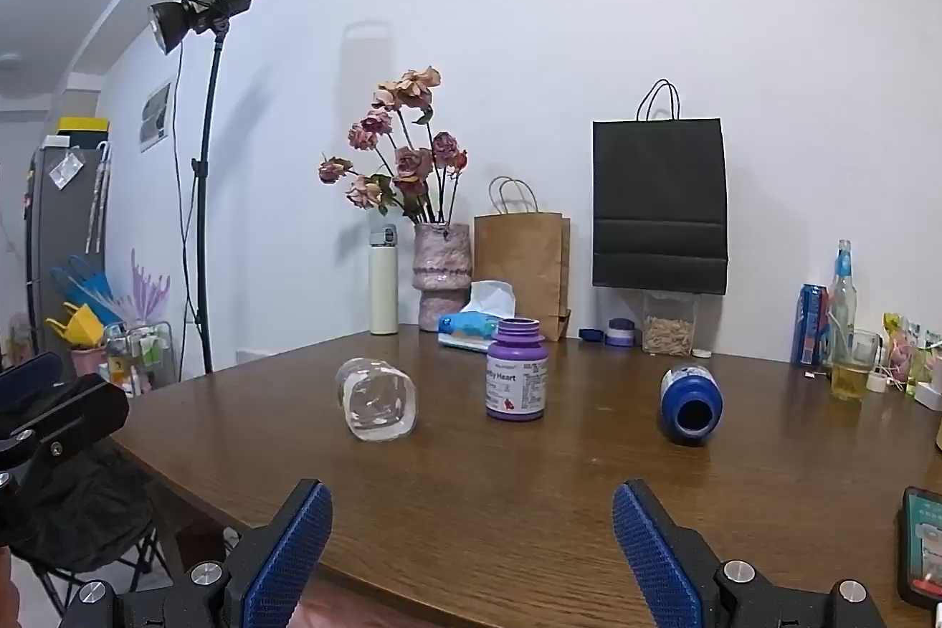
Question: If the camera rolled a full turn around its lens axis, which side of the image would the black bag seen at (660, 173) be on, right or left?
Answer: Right

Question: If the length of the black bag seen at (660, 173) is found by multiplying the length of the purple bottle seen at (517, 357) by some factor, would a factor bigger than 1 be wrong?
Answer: No

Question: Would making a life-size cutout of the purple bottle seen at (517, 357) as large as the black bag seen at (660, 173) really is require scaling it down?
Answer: No

